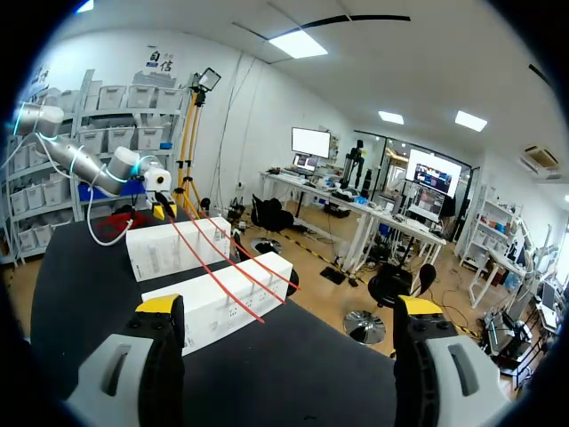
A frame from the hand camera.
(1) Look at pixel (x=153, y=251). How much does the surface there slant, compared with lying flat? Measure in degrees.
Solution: 89 deg
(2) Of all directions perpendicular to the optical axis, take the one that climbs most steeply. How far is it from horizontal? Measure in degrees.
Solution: 70 deg
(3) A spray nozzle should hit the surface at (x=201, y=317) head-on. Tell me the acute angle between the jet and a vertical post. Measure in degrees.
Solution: 88 deg
